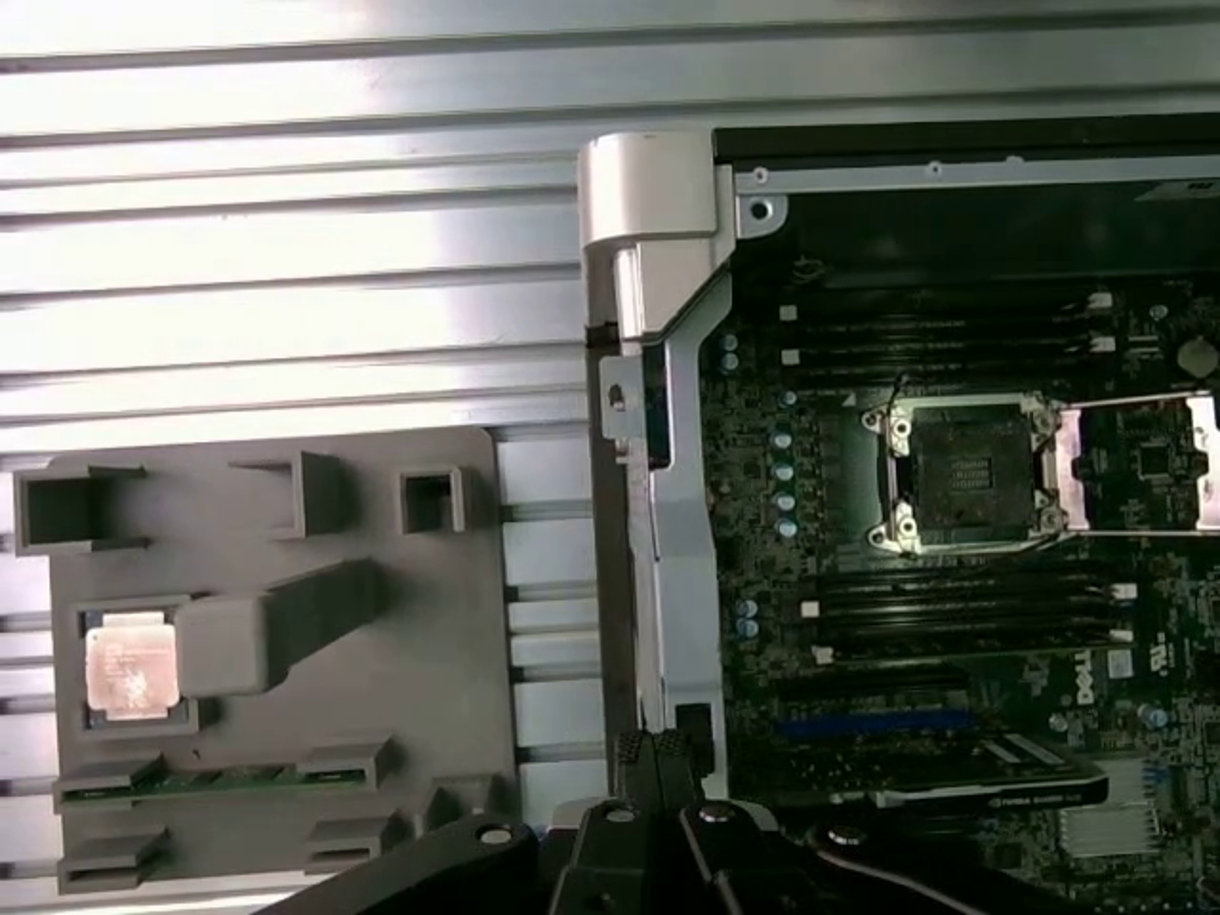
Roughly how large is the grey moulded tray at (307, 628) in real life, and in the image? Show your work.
Actual size ≈ 21.8 cm
Edge pixels: (55, 674), (506, 644)
Size in the image = √((506 - 55)² + (674 - 644)²) = 452 px
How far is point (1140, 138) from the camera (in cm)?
21.1
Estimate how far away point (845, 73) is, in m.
0.380
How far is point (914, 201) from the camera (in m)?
0.225
